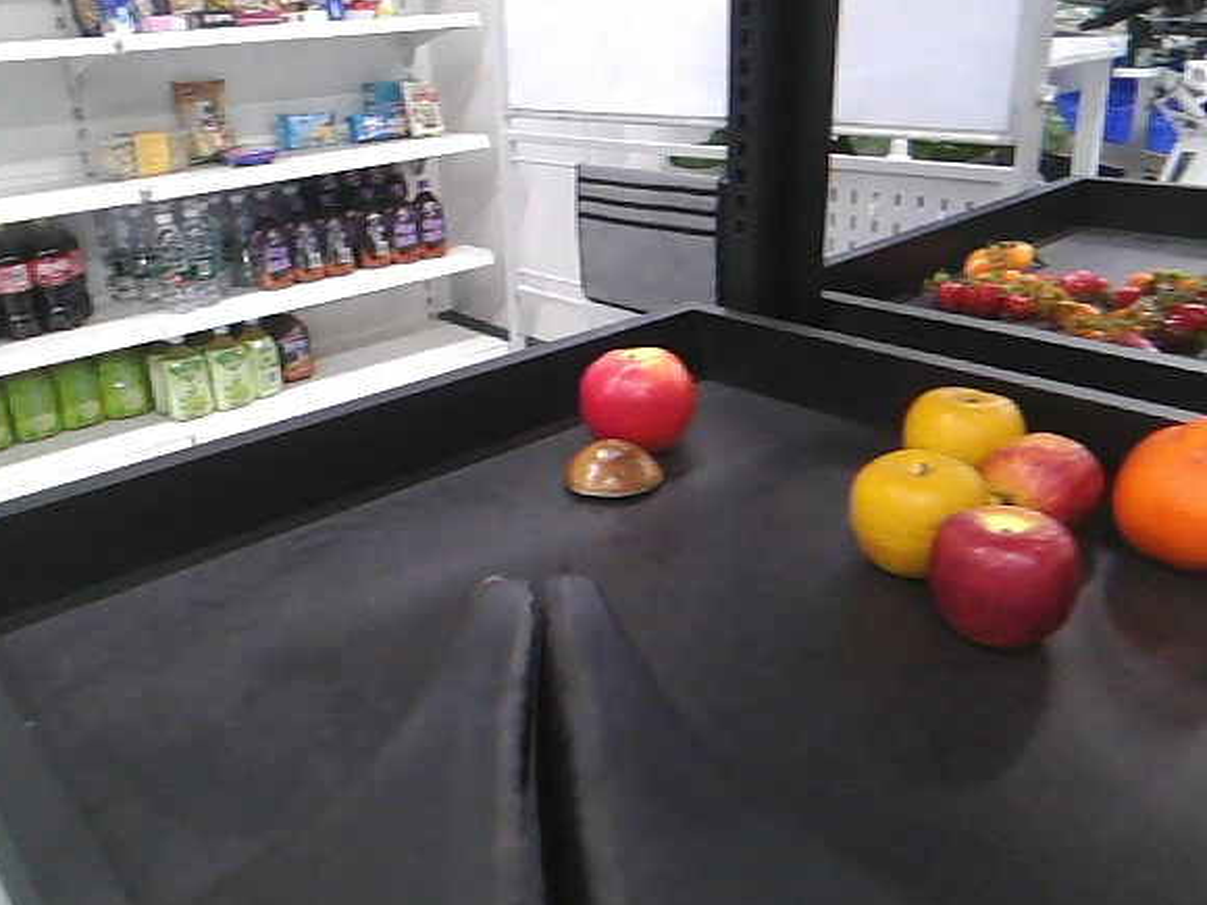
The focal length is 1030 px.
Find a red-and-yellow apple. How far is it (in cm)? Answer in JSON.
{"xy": [1051, 473], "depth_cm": 67.7}
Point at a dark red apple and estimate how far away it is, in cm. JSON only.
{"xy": [1004, 575], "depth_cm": 56.3}
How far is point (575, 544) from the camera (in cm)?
73.1
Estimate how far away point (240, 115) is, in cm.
264.9
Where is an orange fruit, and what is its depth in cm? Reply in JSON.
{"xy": [1166, 496], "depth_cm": 63.2}
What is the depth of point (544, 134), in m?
2.268
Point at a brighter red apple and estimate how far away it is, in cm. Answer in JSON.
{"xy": [639, 396], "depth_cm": 82.4}
